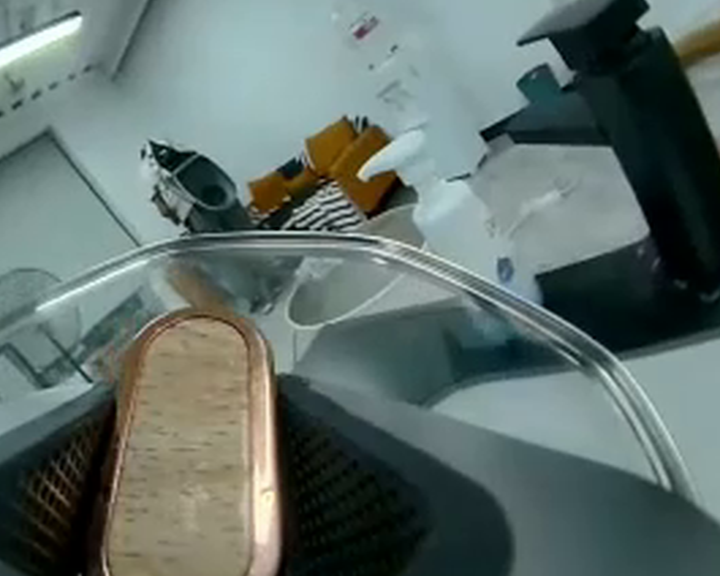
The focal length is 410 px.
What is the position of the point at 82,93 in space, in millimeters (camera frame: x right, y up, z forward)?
(-2874, 2021, 3312)

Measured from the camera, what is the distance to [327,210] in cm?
290.0

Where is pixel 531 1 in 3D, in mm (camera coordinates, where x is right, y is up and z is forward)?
(1093, 1510, 2046)

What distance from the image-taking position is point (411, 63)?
2313mm

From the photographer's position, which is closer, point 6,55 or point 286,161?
point 6,55

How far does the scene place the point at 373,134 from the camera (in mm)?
2956

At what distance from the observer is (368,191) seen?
2848mm

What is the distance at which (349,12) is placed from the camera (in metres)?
2.17

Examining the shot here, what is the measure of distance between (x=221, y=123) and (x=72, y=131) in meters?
1.64

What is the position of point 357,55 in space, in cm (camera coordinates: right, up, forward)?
(6.1, 142.9, 236.4)

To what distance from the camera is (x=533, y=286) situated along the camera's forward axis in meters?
0.33

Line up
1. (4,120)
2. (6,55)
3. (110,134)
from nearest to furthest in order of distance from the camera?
(6,55) < (4,120) < (110,134)

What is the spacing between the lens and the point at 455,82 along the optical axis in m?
2.52

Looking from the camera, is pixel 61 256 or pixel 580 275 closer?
pixel 580 275

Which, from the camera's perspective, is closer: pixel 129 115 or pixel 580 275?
pixel 580 275

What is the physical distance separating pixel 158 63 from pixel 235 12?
120.4 cm

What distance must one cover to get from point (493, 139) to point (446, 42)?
70.8 cm

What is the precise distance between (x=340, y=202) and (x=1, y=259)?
10.356 ft

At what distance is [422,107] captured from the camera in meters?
2.38

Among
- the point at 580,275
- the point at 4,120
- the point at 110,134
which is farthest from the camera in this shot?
the point at 110,134

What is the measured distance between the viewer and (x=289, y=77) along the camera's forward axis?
2961mm

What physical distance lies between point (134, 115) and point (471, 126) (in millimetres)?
3489

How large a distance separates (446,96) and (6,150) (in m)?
3.90
